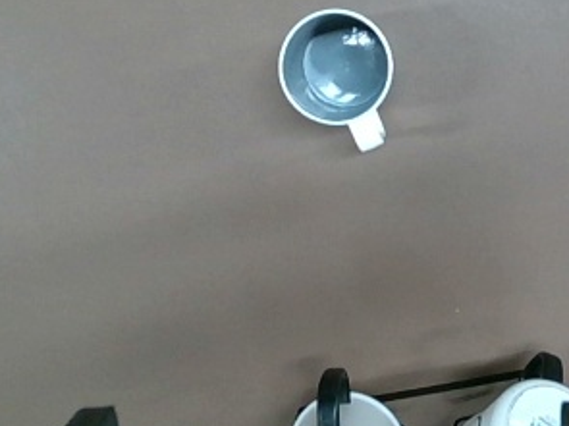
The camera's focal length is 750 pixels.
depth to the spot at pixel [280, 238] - 67 cm.
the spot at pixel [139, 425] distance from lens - 73 cm.
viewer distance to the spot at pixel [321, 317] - 68 cm.
